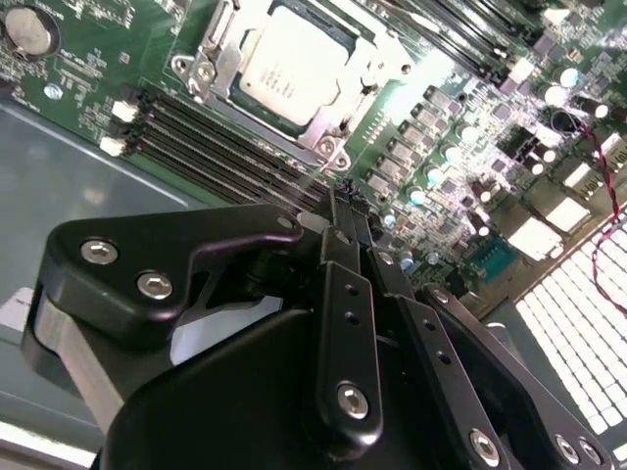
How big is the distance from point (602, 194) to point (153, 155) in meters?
0.234

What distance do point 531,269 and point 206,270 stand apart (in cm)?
18.7

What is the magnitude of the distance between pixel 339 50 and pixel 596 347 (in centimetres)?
17.0

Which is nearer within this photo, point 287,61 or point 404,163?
point 287,61

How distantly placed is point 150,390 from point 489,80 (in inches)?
7.25

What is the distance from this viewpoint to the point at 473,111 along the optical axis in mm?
195

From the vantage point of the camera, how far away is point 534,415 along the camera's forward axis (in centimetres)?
8.3

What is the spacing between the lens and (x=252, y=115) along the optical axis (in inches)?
7.76

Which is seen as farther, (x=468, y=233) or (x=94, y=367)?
(x=468, y=233)

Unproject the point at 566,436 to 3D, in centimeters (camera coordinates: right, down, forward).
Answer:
(5.3, 4.3, 8.1)

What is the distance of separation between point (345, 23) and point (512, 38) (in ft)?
0.248

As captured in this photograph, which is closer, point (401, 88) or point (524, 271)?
point (401, 88)

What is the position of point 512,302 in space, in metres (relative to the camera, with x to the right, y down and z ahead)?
(0.110, 0.038, 0.212)

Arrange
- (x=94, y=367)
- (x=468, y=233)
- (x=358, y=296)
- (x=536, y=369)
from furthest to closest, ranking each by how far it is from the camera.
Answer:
(x=468, y=233)
(x=536, y=369)
(x=358, y=296)
(x=94, y=367)

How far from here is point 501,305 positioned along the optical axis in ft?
0.713

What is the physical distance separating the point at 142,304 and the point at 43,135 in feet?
0.597

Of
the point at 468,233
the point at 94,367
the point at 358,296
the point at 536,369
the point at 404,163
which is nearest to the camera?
the point at 94,367

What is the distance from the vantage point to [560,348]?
6.86 inches

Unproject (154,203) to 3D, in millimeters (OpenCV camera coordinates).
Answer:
(-84, -16, 206)

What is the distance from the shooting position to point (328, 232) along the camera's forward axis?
0.121 m

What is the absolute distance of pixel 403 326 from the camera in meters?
0.094

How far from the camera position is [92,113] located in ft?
0.665

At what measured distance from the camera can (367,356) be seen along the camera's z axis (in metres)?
0.075
